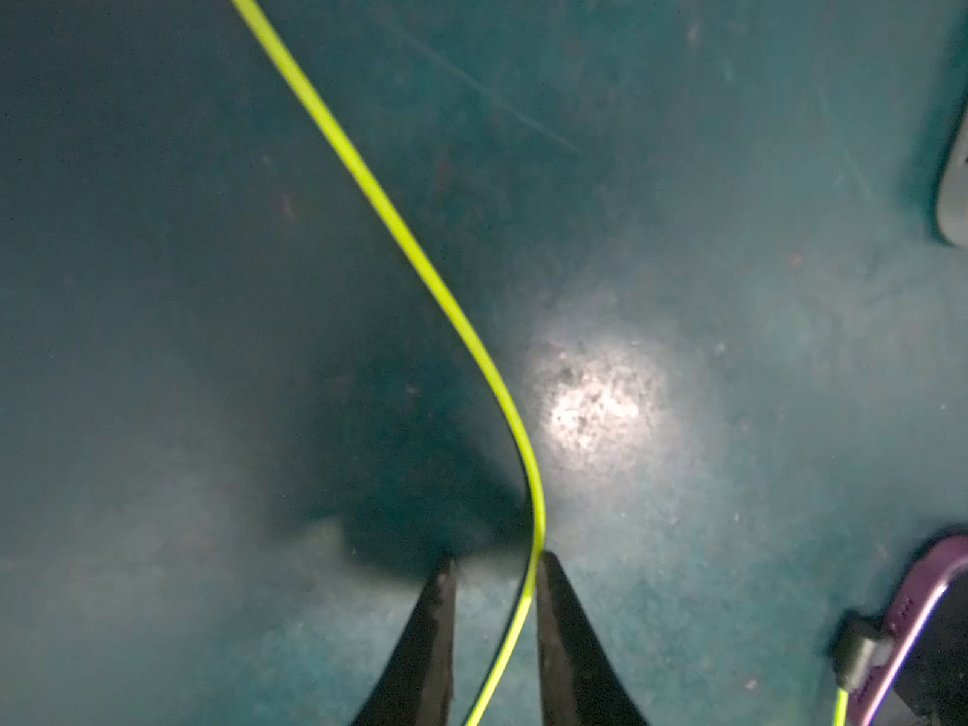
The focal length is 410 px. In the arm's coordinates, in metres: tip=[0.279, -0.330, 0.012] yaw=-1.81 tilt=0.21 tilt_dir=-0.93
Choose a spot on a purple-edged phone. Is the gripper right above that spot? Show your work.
Purple-edged phone: at (967, 588)
Spot straight below the gripper: (492, 568)
Error right in the picture ≈ 0.136 m
Error up in the picture ≈ -0.019 m
Picture right, in the arm's axes = (cos(yaw), sin(yaw)) = (cos(-1.81), sin(-1.81)) = (-0.237, -0.972)
Picture up, in the arm's axes = (-sin(yaw), cos(yaw)) = (0.972, -0.237)
Move = error right · picture right + error up · picture up = 0.136 · (-0.237, -0.972) + (-0.019) · (0.972, -0.237) = (-0.051, -0.128) m
Target = tip + move = (0.279, -0.330) + (-0.051, -0.128) = (0.228, -0.458) m
Length of the move = √((-0.051)² + (-0.128)²) = 0.138 m
Lined up (within 0.02 m)? 0.138 ≥ 0.02, so no
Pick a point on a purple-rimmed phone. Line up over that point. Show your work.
Purple-rimmed phone: at (958, 553)
Spot straight below the gripper: (492, 568)
Error right in the picture ≈ 0.129 m
Error up in the picture ≈ -0.008 m, ignoring height (the point only appears above the landing spot because of the viewpoint)
Picture right, in the arm's axes = (cos(yaw), sin(yaw)) = (cos(-1.81), sin(-1.81)) = (-0.237, -0.972)
Picture up, in the arm's axes = (-sin(yaw), cos(yaw)) = (0.972, -0.237)
Move = error right · picture right + error up · picture up = 0.129 · (-0.237, -0.972) + (-0.008) · (0.972, -0.237) = (-0.038, -0.123) m
Target = tip + move = (0.279, -0.330) + (-0.038, -0.123) = (0.241, -0.453) m
Length of the move = √((-0.038)² + (-0.123)²) = 0.129 m
Lined up before moving (within 0.02 m)? 0.129 ≥ 0.02, so no
